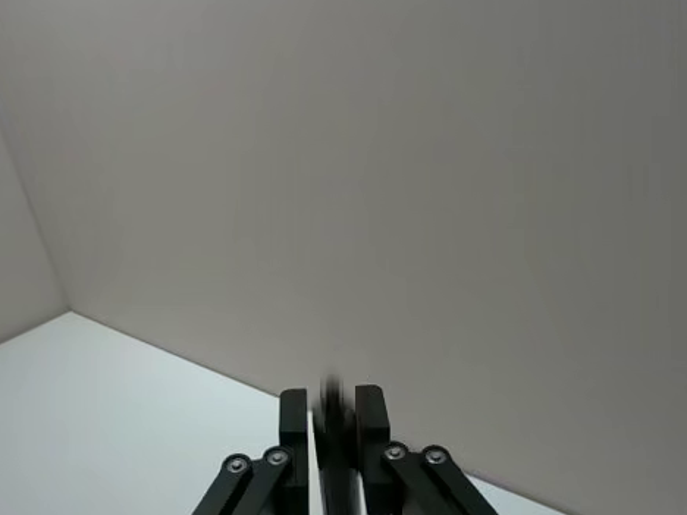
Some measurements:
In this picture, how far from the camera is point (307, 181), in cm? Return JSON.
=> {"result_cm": 44.2}
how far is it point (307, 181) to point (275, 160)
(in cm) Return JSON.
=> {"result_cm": 3.5}
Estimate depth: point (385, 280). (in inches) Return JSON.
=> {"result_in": 17.0}
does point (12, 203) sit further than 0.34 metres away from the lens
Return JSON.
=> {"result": true}
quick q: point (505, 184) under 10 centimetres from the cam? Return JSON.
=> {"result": false}
